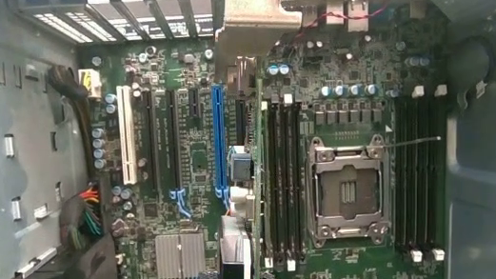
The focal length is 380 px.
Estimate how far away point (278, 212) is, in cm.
34.3
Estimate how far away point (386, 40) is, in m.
0.331
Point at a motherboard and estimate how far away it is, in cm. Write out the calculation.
Location: (348, 107)
Edges: (105, 173), (444, 165)
Span in the image = √((444 − 105)² + (173 − 165)²) = 339 px
Physical span ≈ 31.0 cm
Distance = focal length × physical span / span in the image = 380 × 31.0 / 339 = 34.7 cm
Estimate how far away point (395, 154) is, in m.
0.341
